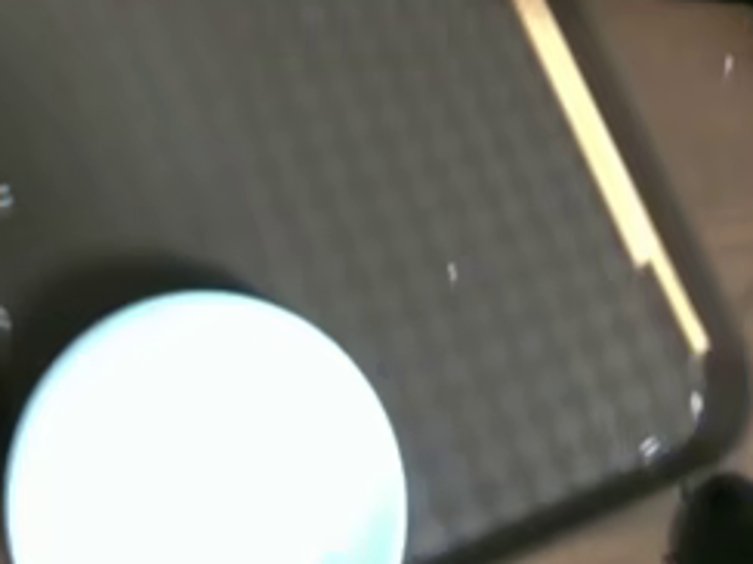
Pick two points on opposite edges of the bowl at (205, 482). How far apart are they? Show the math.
Real span ≈ 12.1 cm
Edge pixels: (4, 508), (405, 508)
Apparent span = 405 − 4 = 401 px
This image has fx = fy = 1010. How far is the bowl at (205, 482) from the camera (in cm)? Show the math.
Distance = focal length × real span ÷ apparent span = 1010 × 12.1 ÷ 401 = 30.5 cm
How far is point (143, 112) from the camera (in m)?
0.389
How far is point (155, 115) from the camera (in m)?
0.390
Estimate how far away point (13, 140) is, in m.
0.370
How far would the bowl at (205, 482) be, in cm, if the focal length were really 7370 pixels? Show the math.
Distance = focal length × real span ÷ apparent span = 7370 × 12.1 ÷ 401 = 222.4 cm
